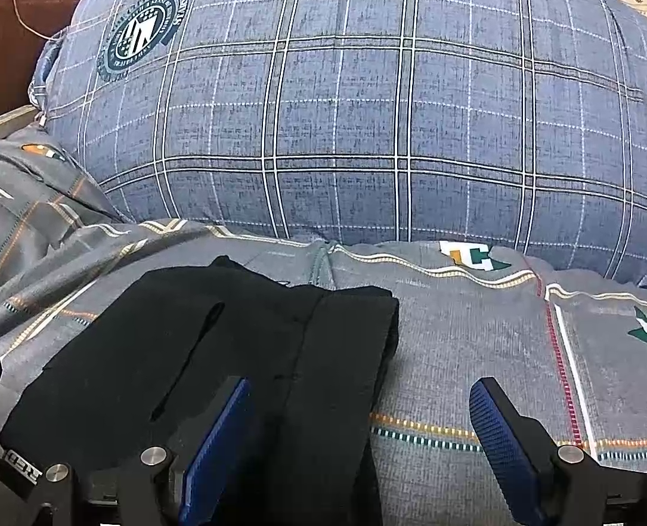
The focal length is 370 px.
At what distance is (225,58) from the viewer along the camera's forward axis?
1.339 feet

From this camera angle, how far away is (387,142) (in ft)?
1.32

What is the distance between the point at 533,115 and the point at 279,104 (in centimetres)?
30.8

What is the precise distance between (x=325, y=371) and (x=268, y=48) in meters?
0.41

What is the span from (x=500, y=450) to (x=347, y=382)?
0.07m

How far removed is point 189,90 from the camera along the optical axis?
16.54 inches

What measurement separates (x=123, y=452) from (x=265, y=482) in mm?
60

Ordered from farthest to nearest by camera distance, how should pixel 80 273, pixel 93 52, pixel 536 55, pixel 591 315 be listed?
1. pixel 93 52
2. pixel 536 55
3. pixel 80 273
4. pixel 591 315

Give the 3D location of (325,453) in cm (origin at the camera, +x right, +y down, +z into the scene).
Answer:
(0.0, 6.9, 12.1)

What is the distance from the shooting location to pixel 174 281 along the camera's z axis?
0.672 ft

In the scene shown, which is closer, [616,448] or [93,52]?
[616,448]

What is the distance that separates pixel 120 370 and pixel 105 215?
0.40 meters

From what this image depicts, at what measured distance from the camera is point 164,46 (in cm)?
41.6

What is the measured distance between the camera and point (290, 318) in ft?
0.57

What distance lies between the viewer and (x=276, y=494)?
0.362 ft

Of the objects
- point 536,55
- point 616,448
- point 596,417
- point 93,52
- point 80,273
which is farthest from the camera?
point 93,52

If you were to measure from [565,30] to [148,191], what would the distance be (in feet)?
2.00

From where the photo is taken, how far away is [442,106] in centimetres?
38.6

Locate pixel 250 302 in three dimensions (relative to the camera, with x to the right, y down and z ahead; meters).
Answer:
(-0.038, 0.020, 0.185)

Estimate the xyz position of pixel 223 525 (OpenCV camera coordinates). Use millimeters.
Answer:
(-38, 92, 102)

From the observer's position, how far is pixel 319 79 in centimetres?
39.9

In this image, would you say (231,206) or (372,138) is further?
(231,206)
